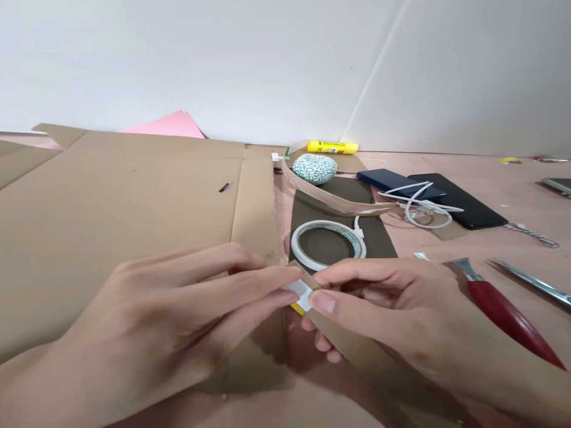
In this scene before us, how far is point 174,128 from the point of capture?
0.38m

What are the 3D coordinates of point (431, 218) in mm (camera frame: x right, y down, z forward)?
(237, 9, 318)

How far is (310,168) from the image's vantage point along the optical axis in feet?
1.00

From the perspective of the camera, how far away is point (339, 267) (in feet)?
0.45

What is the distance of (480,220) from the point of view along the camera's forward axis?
325mm

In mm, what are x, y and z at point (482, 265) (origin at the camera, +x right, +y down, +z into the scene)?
(260, 90, 262)

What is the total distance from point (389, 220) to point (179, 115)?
478mm

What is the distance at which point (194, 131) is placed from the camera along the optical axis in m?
0.40

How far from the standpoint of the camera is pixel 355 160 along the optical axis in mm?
444

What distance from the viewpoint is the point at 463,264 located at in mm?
250

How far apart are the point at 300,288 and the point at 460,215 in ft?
1.13

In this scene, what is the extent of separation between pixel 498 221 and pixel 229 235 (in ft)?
1.43

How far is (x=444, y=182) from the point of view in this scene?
389mm

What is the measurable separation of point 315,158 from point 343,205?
0.12 metres

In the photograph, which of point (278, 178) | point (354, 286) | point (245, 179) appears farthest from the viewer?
point (278, 178)

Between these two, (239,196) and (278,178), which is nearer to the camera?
(239,196)

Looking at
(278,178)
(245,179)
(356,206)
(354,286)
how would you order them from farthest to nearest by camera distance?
(278,178), (245,179), (356,206), (354,286)

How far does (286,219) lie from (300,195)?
0.07 meters

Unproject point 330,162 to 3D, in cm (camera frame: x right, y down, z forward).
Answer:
(7.5, -11.5, 32.0)

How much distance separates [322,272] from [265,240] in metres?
0.11

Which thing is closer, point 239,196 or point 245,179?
point 239,196

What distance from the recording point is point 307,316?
5.04 inches
